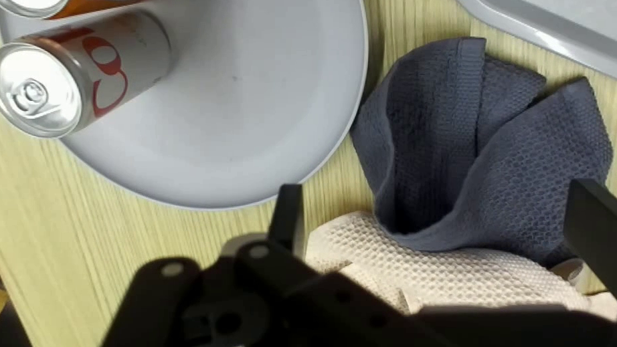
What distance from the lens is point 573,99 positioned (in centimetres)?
30.8

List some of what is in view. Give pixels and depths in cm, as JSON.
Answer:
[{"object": "round grey plate", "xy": [259, 78], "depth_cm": 35.2}]

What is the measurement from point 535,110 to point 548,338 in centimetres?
25.1

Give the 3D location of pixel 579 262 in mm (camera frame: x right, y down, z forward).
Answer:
(192, 63, 337)

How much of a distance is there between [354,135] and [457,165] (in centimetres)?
7.5

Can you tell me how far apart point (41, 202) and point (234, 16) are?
25.2 cm

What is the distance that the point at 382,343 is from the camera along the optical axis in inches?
3.05

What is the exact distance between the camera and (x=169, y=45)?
13.93 inches

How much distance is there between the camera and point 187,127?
15.04 inches

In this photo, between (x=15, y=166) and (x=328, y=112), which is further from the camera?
(x=15, y=166)

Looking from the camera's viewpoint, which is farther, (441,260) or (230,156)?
(230,156)

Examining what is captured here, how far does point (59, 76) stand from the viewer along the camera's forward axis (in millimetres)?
262

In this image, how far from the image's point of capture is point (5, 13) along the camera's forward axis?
0.356 metres

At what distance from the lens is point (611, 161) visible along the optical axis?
0.310 meters

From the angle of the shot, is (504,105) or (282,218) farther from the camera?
(504,105)

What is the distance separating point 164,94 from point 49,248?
207 mm

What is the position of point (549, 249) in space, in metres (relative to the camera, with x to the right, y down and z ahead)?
(0.166, 0.052, 0.328)

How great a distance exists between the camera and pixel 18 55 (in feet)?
0.853
